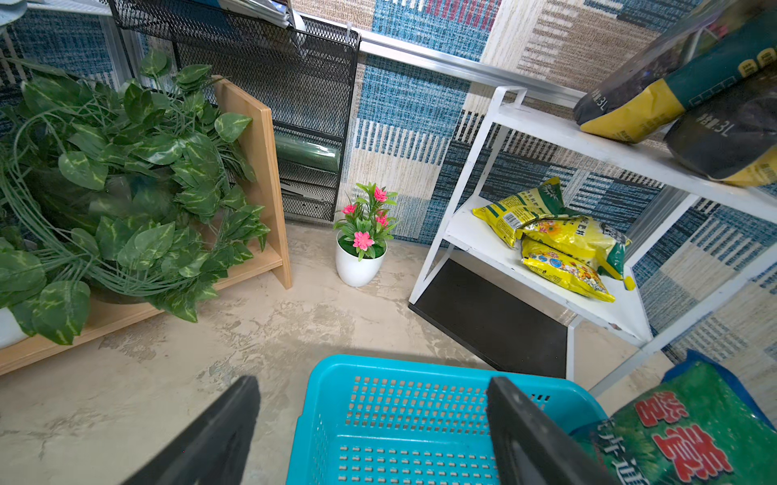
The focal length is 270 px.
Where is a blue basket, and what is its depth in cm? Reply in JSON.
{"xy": [392, 423], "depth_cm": 33.1}
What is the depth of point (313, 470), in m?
0.241
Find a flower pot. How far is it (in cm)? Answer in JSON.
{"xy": [357, 271], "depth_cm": 50.8}
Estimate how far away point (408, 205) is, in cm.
68.8
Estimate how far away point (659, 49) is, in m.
0.300
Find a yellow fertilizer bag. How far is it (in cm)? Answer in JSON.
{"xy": [557, 266], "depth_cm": 36.5}
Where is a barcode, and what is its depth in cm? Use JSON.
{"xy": [511, 219], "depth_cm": 43.0}
